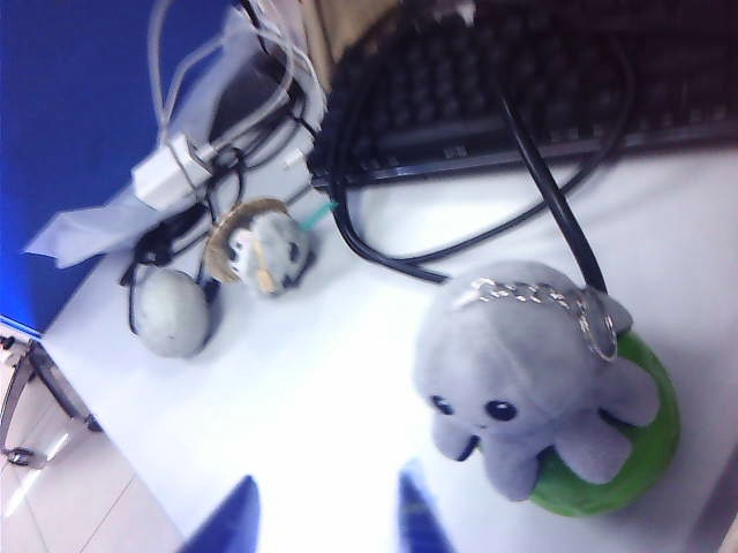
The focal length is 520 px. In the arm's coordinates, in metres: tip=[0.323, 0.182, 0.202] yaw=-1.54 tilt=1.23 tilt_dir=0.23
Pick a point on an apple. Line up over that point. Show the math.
Apple: pixel (629, 455)
Where the gripper would land: below the image
Offset right in the image ≈ 0.044 m
Offset up in the image ≈ 0.027 m
Image right, in the arm's axes = (cos(yaw), sin(yaw)) = (cos(-1.54), sin(-1.54)) = (0.031, -1.000)
Image up, in the arm's axes = (-sin(yaw), cos(yaw)) = (1.000, 0.031)
Move = offset right * image right + offset up * image up = 0.044 * (0.031, -1.000) + 0.027 * (1.000, 0.031) = (0.028, -0.043) m
New position = tip + move = (0.323, 0.182) + (0.028, -0.043) = (0.351, 0.139) m
Distance to move = sqrt(0.028^2 + (-0.043)^2) = 0.051 m
Lined up to begin with (within 0.02 m)? 0.051 >= 0.02, so no
